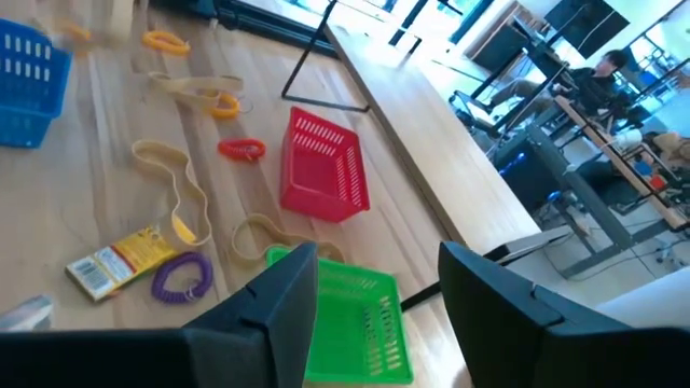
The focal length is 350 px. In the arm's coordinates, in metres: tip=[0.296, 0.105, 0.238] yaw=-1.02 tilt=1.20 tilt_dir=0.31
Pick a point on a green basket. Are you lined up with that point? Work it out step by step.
Green basket: at (358, 350)
Going straight down, the gripper lands: below the image
Error right in the image ~ 0.149 m
Error up in the image ~ 0.079 m
Image right, in the arm's axes = (cos(yaw), sin(yaw)) = (cos(-1.02), sin(-1.02)) = (0.523, -0.852)
Image up, in the arm's axes = (-sin(yaw), cos(yaw)) = (0.852, 0.523)
Move = error right * image right + error up * image up = 0.149 * (0.523, -0.852) + 0.079 * (0.852, 0.523) = (0.145, -0.086) m
Target = tip + move = (0.296, 0.105) + (0.145, -0.086) = (0.441, 0.019) m
Length of the move = sqrt(0.145**2 + (-0.086)**2) = 0.169 m
Lined up (within 0.02 m)? 0.169 >= 0.02, so no
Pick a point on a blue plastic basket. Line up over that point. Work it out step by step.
Blue plastic basket: at (35, 64)
Going straight down, the gripper lands: below the image
Error right in the image ~ -0.248 m
Error up in the image ~ 0.270 m
Image right, in the arm's axes = (cos(yaw), sin(yaw)) = (cos(-1.02), sin(-1.02)) = (0.523, -0.852)
Image up, in the arm's axes = (-sin(yaw), cos(yaw)) = (0.852, 0.523)
Move = error right * image right + error up * image up = -0.248 * (0.523, -0.852) + 0.270 * (0.852, 0.523) = (0.100, 0.353) m
Target = tip + move = (0.296, 0.105) + (0.100, 0.353) = (0.396, 0.458) m
Length of the move = sqrt(0.100**2 + 0.353**2) = 0.367 m
Already lined up (within 0.02 m)? 0.367 >= 0.02, so no
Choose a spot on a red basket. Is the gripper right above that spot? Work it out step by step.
Red basket: at (331, 170)
Going straight down, the gripper lands: below the image
Error right in the image ~ 0.102 m
Error up in the image ~ 0.342 m
Image right, in the arm's axes = (cos(yaw), sin(yaw)) = (cos(-1.02), sin(-1.02)) = (0.523, -0.852)
Image up, in the arm's axes = (-sin(yaw), cos(yaw)) = (0.852, 0.523)
Move = error right * image right + error up * image up = 0.102 * (0.523, -0.852) + 0.342 * (0.852, 0.523) = (0.345, 0.092) m
Target = tip + move = (0.296, 0.105) + (0.345, 0.092) = (0.641, 0.197) m
Length of the move = sqrt(0.345**2 + 0.092**2) = 0.357 m
Lined up (within 0.02 m)? 0.357 >= 0.02, so no
